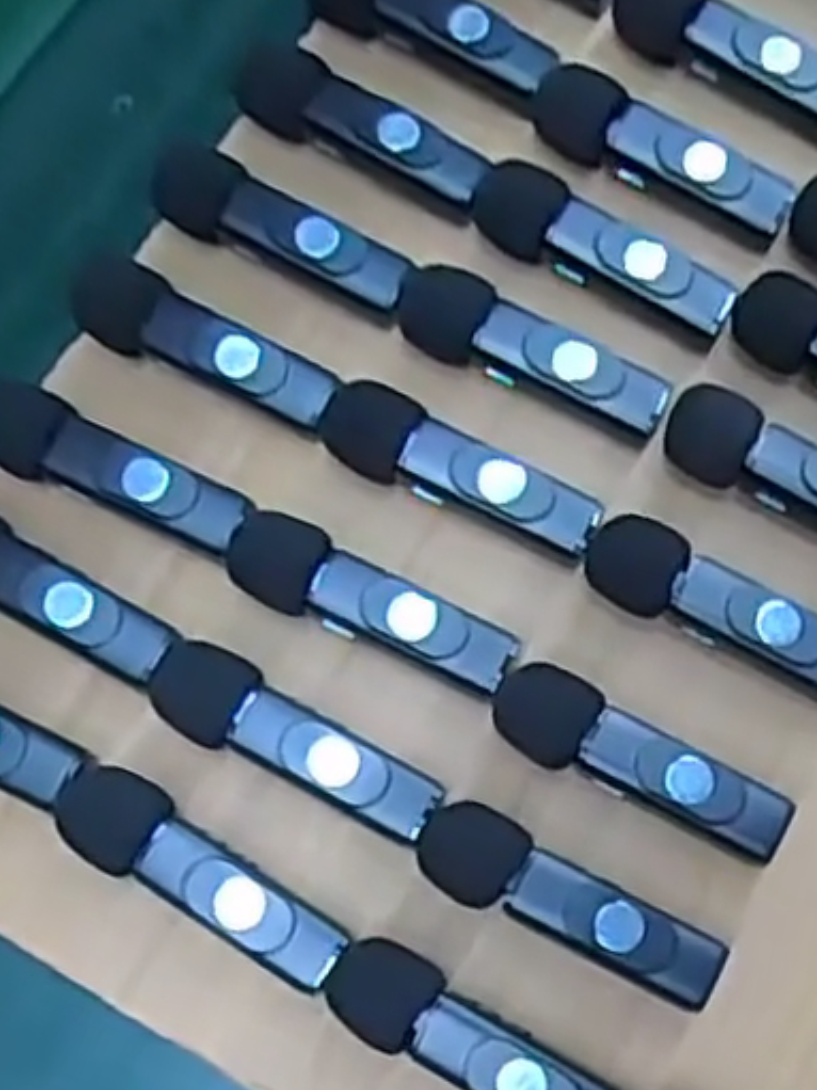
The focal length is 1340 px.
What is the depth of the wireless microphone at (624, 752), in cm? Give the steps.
Edges: (497, 689), (785, 834)
Real span across the line of sight: about 6.8 cm
Span in pixels = sqrt((785 - 497)^2 + (834 - 689)^2) = 322 px
Distance = focal length * real span / span in pixels = 1340 * 6.8 / 322 = 28.3 cm
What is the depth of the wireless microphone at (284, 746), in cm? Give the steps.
Edges: (159, 664), (423, 827)
Real span across the line of sight: about 6.5 cm
Span in pixels = sqrt((423 - 159)^2 + (827 - 664)^2) = 310 px
Distance = focal length * real span / span in pixels = 1340 * 6.5 / 310 = 28.1 cm
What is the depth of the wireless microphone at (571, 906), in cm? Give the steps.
Edges: (421, 826), (719, 977)
Real span across the line of sight: about 6.9 cm
Span in pixels = sqrt((719 - 421)^2 + (977 - 826)^2) = 334 px
Distance = focal length * real span / span in pixels = 1340 * 6.9 / 334 = 27.7 cm
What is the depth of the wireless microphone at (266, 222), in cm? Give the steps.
Edges: (157, 166), (398, 304)
Real span across the line of sight: about 6.4 cm
Span in pixels = sqrt((398 - 157)^2 + (304 - 166)^2) = 278 px
Distance = focal length * real span / span in pixels = 1340 * 6.4 / 278 = 30.8 cm
